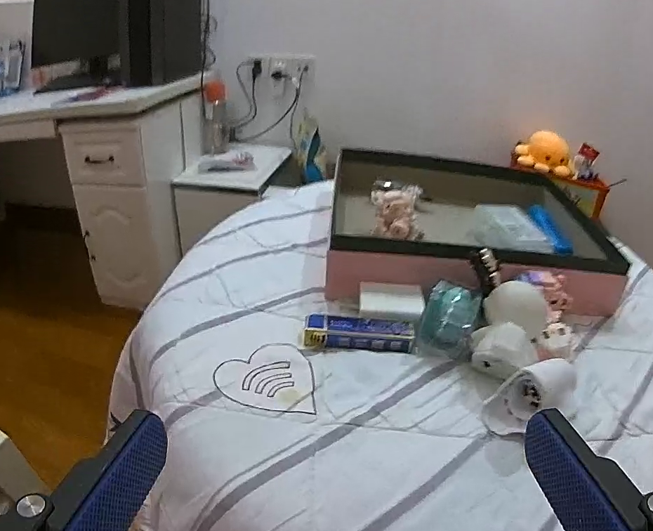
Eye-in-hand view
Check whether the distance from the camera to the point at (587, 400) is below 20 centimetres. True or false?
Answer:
False.
